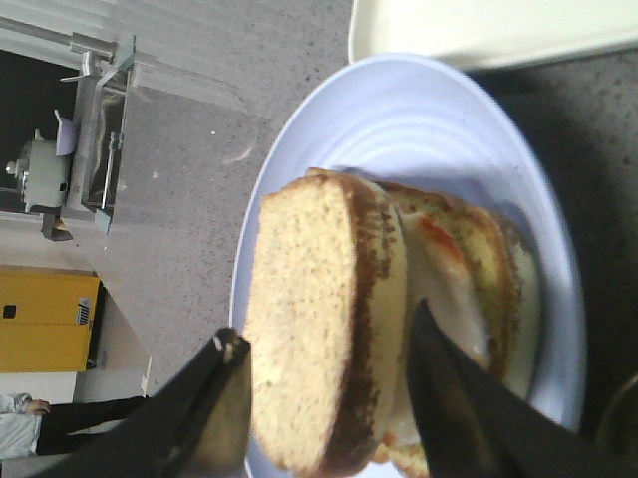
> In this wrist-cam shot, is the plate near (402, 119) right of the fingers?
yes
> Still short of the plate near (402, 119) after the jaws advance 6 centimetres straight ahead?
yes
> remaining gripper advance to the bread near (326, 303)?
around 0.038 metres
